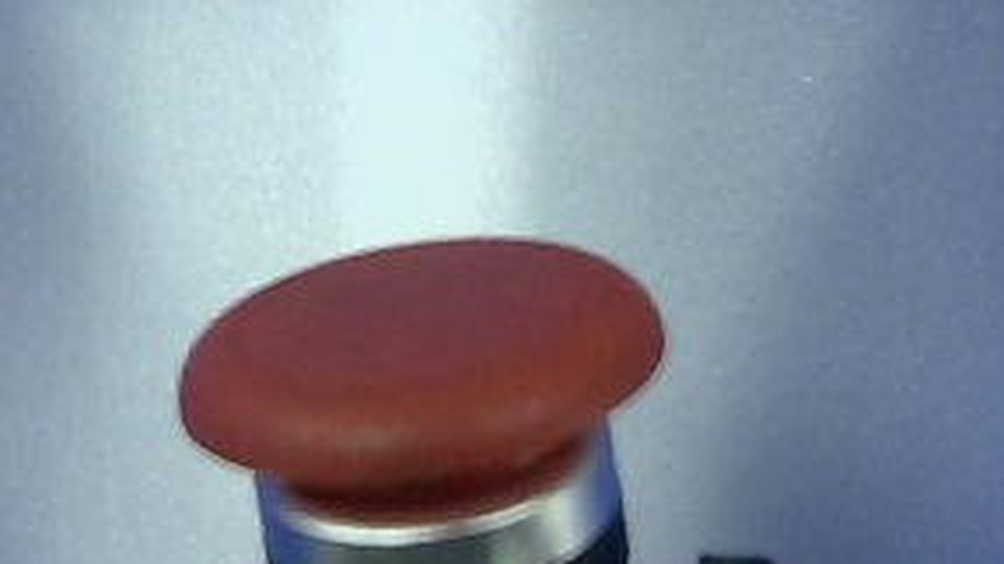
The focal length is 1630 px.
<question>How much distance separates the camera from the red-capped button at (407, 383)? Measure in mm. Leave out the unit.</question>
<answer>130</answer>
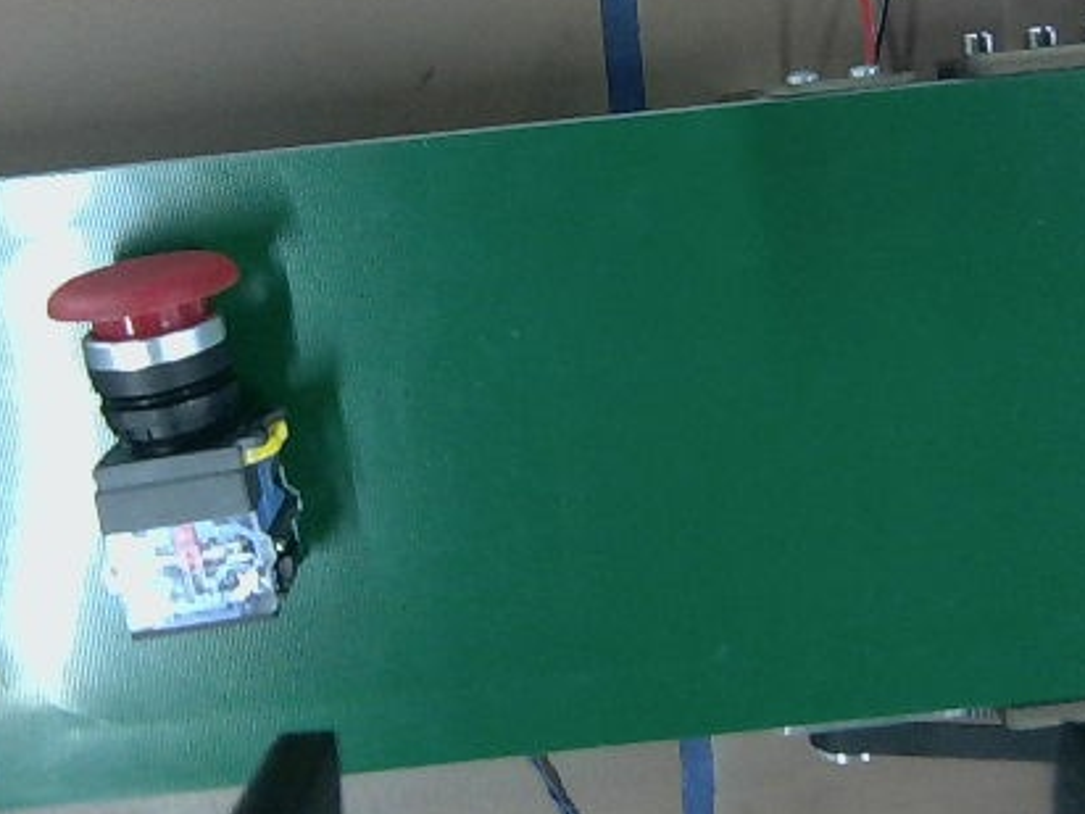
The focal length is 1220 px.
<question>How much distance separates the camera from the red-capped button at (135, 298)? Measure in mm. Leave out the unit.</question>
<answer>258</answer>
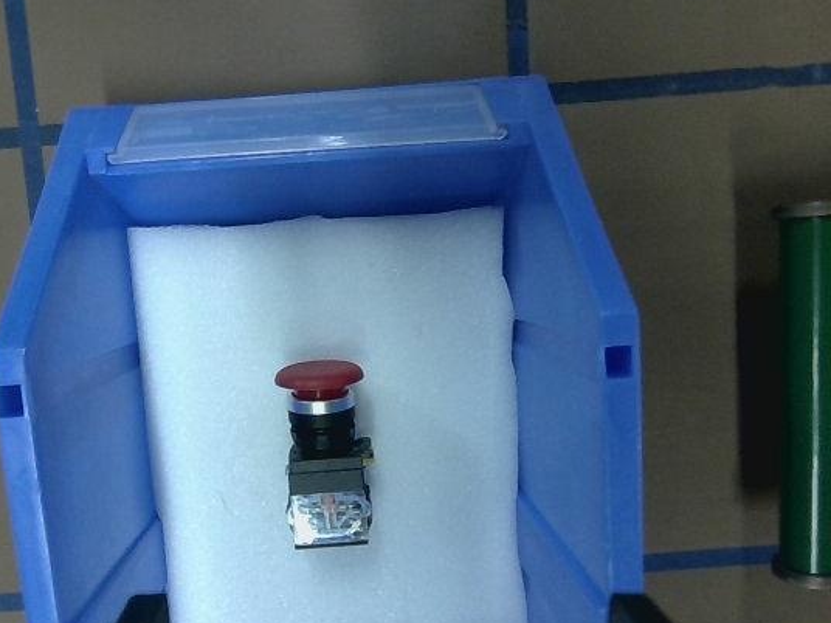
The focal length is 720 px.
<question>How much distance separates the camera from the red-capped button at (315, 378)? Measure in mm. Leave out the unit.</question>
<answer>297</answer>
